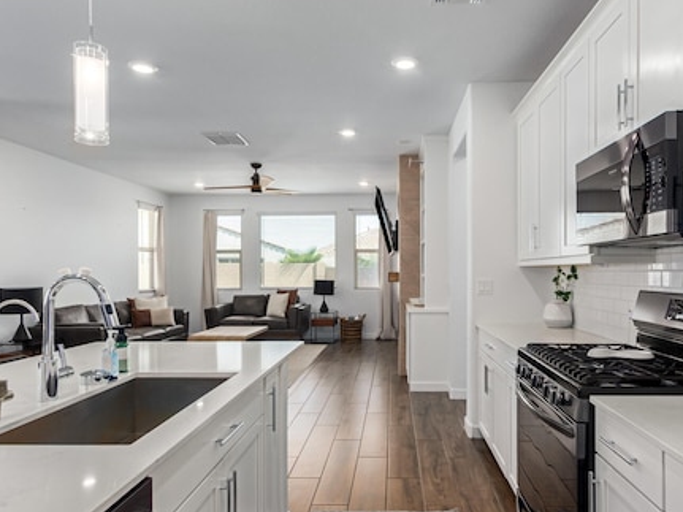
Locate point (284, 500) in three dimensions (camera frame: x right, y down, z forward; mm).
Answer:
(-268, 1171, 2392)

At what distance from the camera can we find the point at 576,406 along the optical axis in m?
1.55

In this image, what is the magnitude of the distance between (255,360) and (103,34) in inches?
89.5

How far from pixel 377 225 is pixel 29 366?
7.77 meters

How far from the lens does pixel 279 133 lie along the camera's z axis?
5.46 m

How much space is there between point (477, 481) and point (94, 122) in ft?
9.03

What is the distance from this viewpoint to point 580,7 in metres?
2.66

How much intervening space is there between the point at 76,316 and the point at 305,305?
139 inches

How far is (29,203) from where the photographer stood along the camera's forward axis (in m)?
6.37

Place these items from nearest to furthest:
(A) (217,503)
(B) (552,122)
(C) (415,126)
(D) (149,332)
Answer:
1. (A) (217,503)
2. (B) (552,122)
3. (C) (415,126)
4. (D) (149,332)

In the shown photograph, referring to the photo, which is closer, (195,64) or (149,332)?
(195,64)

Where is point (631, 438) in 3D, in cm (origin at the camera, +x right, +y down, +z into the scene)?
(79, 50, 129)

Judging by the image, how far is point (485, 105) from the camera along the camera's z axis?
12.3 feet

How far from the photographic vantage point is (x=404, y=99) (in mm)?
4190

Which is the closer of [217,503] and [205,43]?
[217,503]

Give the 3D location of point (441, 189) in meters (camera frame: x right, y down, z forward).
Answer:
(1.08, -0.71, 5.29)

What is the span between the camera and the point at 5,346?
5.62 metres

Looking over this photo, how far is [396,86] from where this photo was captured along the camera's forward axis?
12.8ft

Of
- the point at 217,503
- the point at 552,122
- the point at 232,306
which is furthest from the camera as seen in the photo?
the point at 232,306

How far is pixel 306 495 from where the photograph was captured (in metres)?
2.84

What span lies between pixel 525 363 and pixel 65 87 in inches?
158

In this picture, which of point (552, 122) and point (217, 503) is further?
point (552, 122)

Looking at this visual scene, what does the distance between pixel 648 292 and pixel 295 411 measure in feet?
10.5
